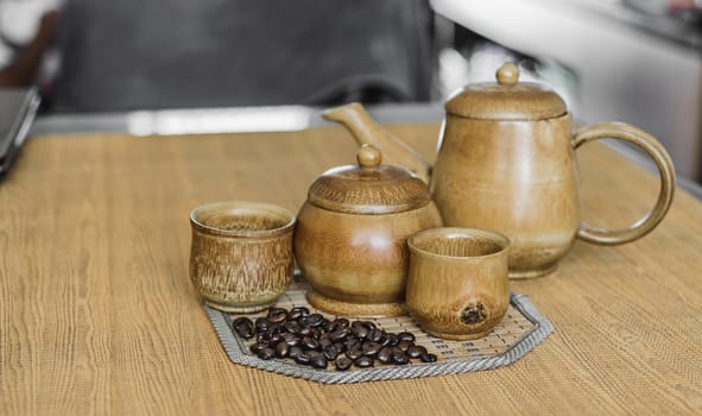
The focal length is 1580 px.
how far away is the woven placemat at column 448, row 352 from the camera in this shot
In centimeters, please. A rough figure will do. 89 cm.
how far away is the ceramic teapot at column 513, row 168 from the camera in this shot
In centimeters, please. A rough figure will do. 99 cm.
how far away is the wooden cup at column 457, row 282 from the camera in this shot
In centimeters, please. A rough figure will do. 89 cm.
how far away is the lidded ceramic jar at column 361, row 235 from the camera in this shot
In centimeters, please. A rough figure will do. 92 cm.
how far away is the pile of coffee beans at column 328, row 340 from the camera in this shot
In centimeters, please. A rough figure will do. 89 cm.
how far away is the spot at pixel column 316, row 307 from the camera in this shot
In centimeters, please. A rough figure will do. 96 cm.
